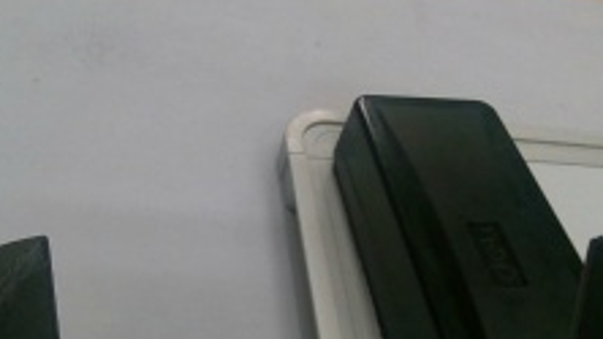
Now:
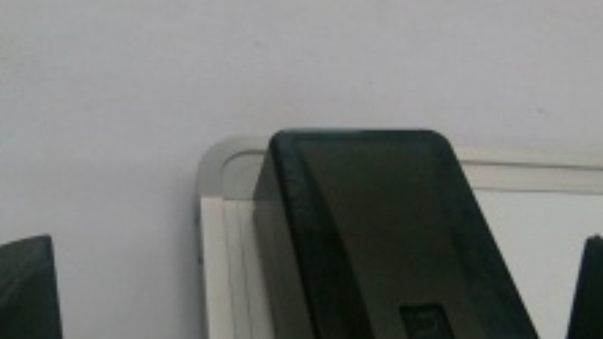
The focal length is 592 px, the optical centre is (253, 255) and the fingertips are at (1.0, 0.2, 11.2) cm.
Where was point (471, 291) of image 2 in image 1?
[520, 214]
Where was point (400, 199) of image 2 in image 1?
[461, 148]
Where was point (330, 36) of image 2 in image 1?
[378, 39]
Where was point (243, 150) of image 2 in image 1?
[318, 121]
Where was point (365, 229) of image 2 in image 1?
[435, 168]
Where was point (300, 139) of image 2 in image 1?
[378, 102]
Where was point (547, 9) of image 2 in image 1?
[562, 25]
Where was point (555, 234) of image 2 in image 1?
[579, 198]
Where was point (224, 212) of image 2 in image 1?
[309, 168]
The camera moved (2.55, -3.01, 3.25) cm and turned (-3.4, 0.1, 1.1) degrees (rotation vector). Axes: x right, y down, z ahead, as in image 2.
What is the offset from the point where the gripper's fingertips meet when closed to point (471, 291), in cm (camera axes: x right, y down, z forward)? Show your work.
Match in image 1: (520, 214)
Lens distortion: small
Without the rotation = (520, 214) rotated by (3.4, -0.1, -1.1) degrees = (519, 173)
Parallax in y = 173 - 291 = -118 px
Pixels from centre = 173 - 255 = -82 px
Depth = (focal length * move down - pixels from centre * move ahead) / parallax = (592 * (-3.01) - (-82) * 3.25) / (-118) = (-1781.92 - (-266.5)) / (-118) = -1515.42 / (-118) = 12.8 cm
Right of the camera = (x - centre x) * depth / focal length = (471 - 253) * 12.8 / 592 = 4.7 cm
Down from the camera = (y - centre y) * depth / focal length = (291 - 255) * 12.8 / 592 = 0.8 cm
Offset = (right, down, depth) - fingertips = (4.7, 0.8, 12.8) - (1.0, 0.2, 11.2) = (3.7, 0.6, 1.6) cm
If I closed now, would that point be between the fingertips? maybe
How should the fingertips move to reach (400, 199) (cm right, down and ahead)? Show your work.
Match in image 1: (461, 148)
Lens distortion: small
Without the rotation = (461, 148) rotated by (3.4, -0.1, -1.1) degrees = (460, 107)
Parallax in y = 107 - 199 = -92 px
Pixels from centre = 107 - 255 = -148 px
Depth = (focal length * move down - pixels from centre * move ahead) / parallax = (592 * (-3.01) - (-148) * 3.25) / (-92) = (-1781.92 - (-481)) / (-92) = -1300.92 / (-92) = 14.1 cm
Right of the camera = (x - centre x) * depth / focal length = (400 - 253) * 14.1 / 592 = 3.5 cm
Down from the camera = (y - centre y) * depth / focal length = (199 - 255) * 14.1 / 592 = -1.3 cm
Offset = (right, down, depth) - fingertips = (3.5, -1.3, 14.1) - (1.0, 0.2, 11.2) = (2.5, -1.5, 2.9) cm
If I closed now, would that point be between the fingertips? no
